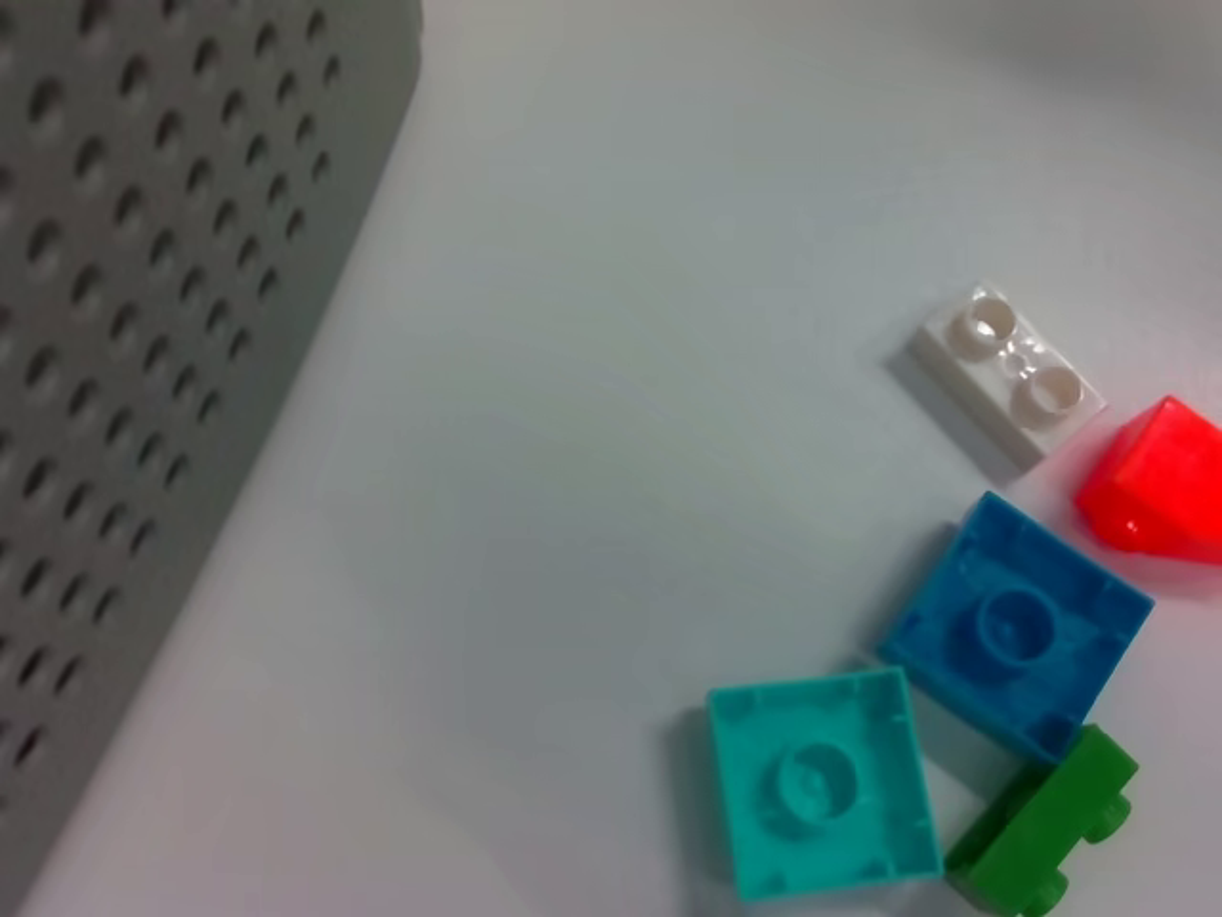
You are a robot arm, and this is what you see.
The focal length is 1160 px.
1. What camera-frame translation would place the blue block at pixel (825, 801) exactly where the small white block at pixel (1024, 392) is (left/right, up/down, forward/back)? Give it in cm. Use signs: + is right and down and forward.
(3.6, -6.4, 1.4)
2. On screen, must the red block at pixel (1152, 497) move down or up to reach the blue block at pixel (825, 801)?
down
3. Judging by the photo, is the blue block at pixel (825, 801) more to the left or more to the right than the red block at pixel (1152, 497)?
left
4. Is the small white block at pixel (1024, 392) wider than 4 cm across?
no
